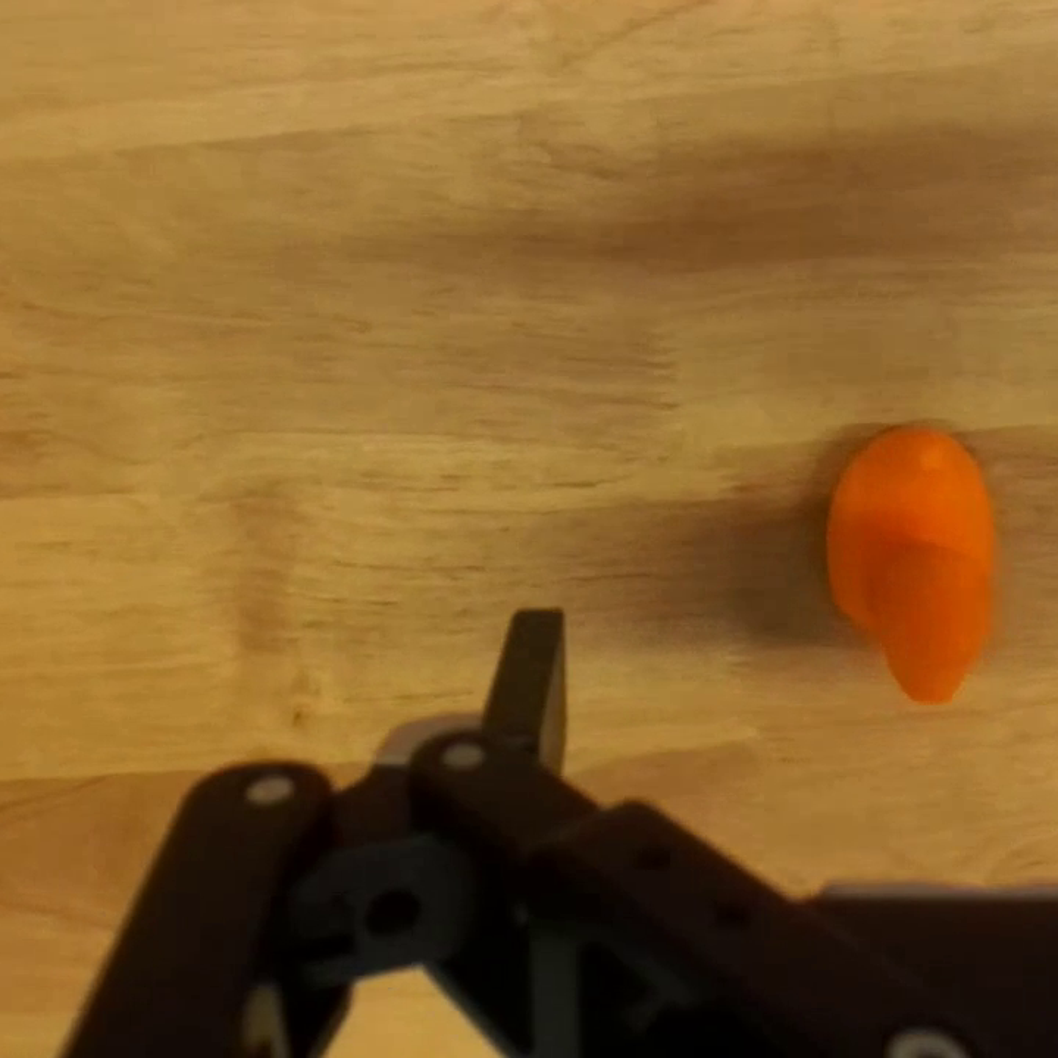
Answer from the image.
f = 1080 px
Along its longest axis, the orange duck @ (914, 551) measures 59 mm.
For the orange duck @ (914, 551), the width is 36 mm.
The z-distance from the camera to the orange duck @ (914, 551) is 218 mm.
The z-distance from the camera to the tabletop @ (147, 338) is 248 mm.
